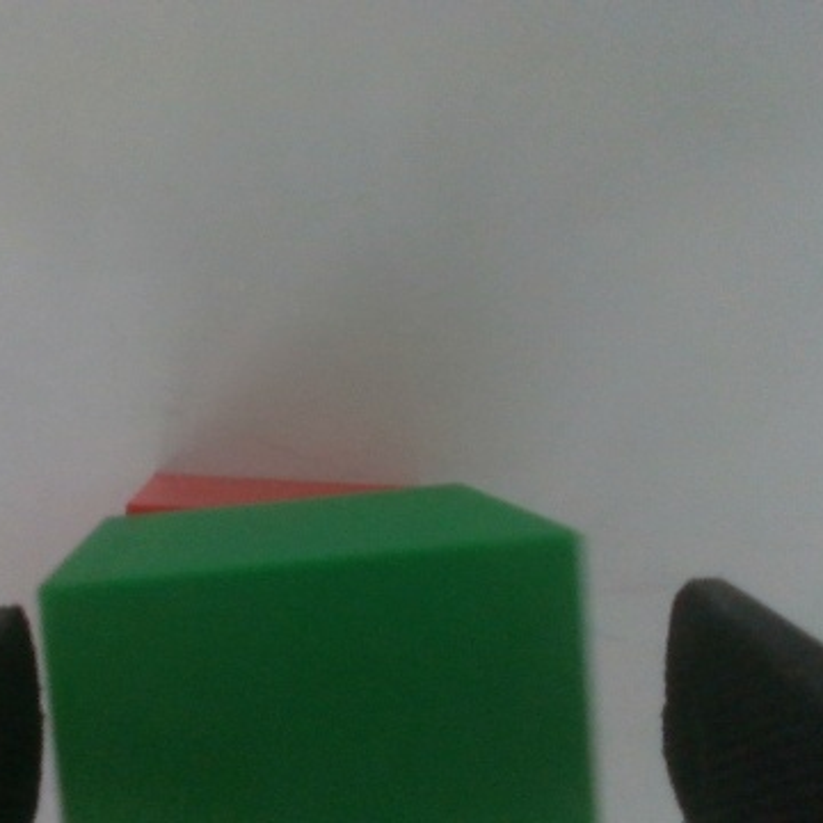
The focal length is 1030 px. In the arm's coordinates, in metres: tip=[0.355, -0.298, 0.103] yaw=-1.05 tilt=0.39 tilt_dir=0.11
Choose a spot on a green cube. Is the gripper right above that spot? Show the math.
Green cube: at (318, 666)
Where the gripper would land: (363, 681)
Gap right in the picture ≈ -0.007 m
Gap up in the picture ≈ 0.005 m
Picture right, in the arm's axes = (cos(yaw), sin(yaw)) = (cos(-1.05), sin(-1.05)) = (0.498, -0.867)
Picture up, in the arm's axes = (-sin(yaw), cos(yaw)) = (0.867, 0.498)
Move = gap right × picture right + gap up × picture up = -0.007 × (0.498, -0.867) + 0.005 × (0.867, 0.498) = (0.001, 0.009) m
Target = tip + move = (0.355, -0.298) + (0.001, 0.009) = (0.356, -0.289) m
Length of the move = √(0.001² + 0.009²) = 0.009 m
Lined up (within 0.02 m)? 0.009 < 0.02, so yes
